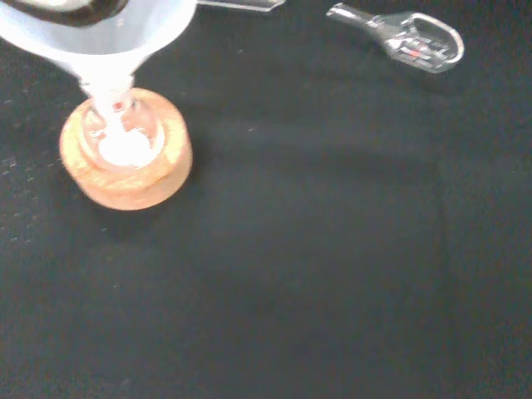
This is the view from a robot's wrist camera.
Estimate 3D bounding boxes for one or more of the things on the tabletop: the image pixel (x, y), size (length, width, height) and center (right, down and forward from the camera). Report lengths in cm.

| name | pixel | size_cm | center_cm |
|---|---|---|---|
| clear plastic scoop | [418, 40] | [10.9, 3.3, 2.0] | [10.0, -13.1, 40.2] |

